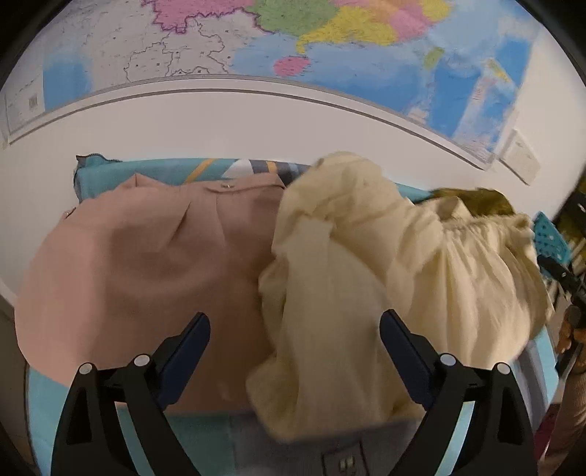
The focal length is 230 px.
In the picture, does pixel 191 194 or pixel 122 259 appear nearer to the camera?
pixel 122 259

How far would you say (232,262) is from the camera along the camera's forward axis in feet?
0.538

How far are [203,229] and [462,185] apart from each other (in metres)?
0.463

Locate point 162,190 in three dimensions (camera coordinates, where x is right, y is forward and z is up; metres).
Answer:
(-0.150, 0.221, 0.071)

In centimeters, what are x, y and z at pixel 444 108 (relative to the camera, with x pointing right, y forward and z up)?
(22.2, 22.3, 21.2)

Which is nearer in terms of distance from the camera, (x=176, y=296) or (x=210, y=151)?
(x=176, y=296)

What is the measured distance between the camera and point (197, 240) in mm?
169

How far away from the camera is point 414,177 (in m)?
0.327

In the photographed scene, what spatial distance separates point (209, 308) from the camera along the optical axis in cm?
14.1

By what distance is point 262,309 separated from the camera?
148 millimetres

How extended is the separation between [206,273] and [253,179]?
0.435ft

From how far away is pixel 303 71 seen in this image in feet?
0.625

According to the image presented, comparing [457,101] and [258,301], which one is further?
[457,101]

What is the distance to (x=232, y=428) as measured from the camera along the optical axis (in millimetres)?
128

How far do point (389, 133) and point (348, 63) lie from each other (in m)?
0.117

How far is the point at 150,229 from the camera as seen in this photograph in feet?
0.556

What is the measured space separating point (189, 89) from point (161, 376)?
0.881ft
